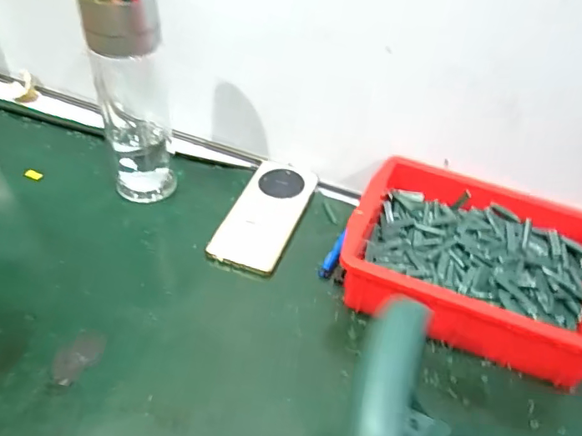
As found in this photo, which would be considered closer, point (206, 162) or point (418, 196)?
point (418, 196)

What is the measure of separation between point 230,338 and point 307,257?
0.415ft

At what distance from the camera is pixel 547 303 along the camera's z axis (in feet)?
1.544

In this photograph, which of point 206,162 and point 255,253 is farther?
point 206,162

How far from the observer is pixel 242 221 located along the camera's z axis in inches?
21.83

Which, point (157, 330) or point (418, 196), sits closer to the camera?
point (157, 330)

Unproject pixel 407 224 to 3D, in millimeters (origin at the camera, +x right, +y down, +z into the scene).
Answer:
(130, 7, 544)

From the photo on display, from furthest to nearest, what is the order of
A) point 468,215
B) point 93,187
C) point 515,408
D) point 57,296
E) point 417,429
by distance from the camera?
point 93,187 > point 468,215 > point 57,296 > point 515,408 > point 417,429

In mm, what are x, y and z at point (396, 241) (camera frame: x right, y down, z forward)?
(114, 25, 533)

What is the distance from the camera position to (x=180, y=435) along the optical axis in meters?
0.393

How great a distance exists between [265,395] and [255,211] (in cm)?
21.7

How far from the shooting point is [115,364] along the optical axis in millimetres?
433

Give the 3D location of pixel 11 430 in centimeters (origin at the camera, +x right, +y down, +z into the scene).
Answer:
(-21.3, 16.2, 38.5)

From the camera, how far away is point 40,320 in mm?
460

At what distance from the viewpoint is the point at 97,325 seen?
1.507 feet

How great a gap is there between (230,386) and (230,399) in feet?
0.040

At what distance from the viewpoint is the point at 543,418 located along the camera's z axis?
16.36 inches

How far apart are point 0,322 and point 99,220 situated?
0.144m

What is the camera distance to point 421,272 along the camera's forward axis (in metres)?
0.506

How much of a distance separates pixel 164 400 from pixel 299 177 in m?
0.299

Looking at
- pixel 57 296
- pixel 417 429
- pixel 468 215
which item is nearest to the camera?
pixel 417 429

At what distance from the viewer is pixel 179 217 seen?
57.2 centimetres

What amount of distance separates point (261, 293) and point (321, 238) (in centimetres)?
10.2
